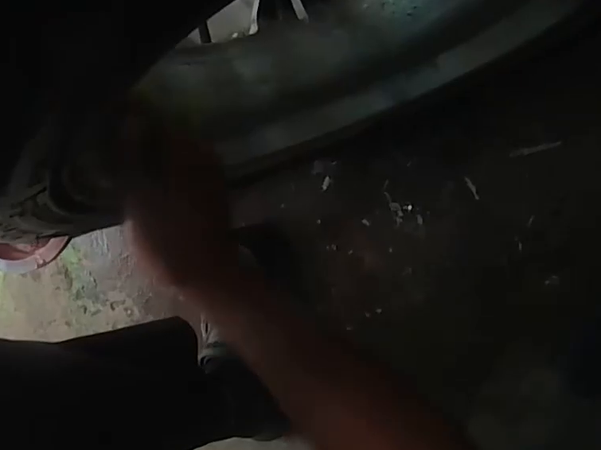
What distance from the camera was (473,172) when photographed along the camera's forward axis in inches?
22.29

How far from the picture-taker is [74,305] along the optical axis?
0.773 metres

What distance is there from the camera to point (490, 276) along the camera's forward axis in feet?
1.868

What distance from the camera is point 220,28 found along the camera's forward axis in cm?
44.7

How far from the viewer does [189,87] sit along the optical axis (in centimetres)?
32.1

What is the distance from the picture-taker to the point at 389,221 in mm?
606

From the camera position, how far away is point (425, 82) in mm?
469

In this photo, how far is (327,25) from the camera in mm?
471
